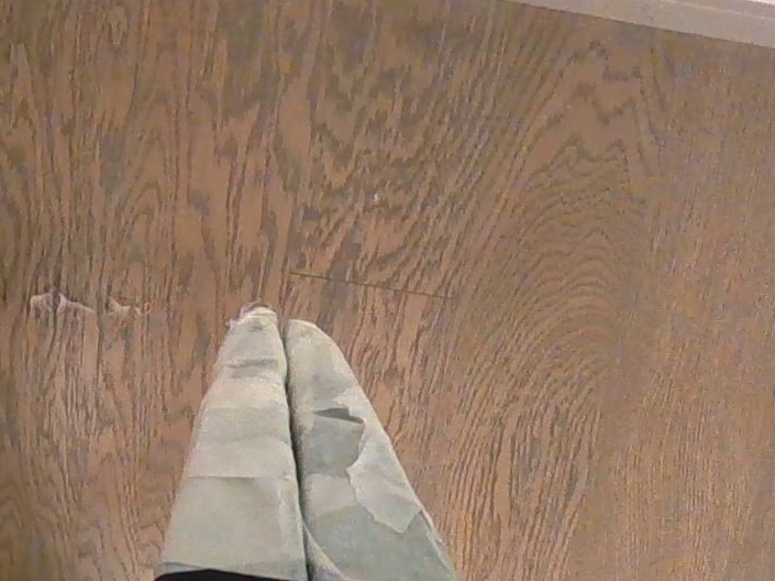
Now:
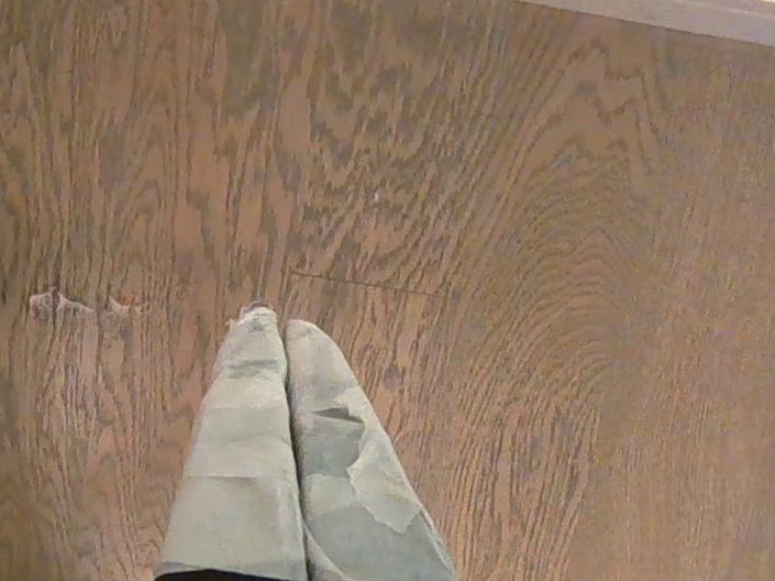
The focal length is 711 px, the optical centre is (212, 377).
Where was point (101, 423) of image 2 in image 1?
[102, 423]
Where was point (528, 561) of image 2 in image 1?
[527, 561]
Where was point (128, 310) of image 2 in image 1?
[128, 311]
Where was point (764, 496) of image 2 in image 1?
[763, 496]
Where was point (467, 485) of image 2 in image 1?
[467, 485]
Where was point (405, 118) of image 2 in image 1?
[404, 119]
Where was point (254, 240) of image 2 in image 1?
[254, 241]
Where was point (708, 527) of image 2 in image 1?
[707, 527]
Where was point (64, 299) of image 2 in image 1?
[64, 300]
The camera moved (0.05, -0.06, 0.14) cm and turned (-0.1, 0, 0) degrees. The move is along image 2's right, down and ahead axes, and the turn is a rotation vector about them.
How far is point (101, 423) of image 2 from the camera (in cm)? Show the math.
In image 1: (102, 423)
Lens distortion: small
Without the rotation = (102, 423) rotated by (0.1, 0, 0) degrees = (102, 422)
Parallax in x = 102 - 101 = 1 px, too small to triangulate
Depth by eye ~ 56.2 cm
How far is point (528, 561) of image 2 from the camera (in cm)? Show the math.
In image 1: (527, 561)
Lens distortion: small
Without the rotation = (527, 561) rotated by (0.1, 0, 0) degrees = (527, 560)
Parallax in x = 527 - 528 = -1 px, too small to triangulate
Depth by eye ~ 58.8 cm
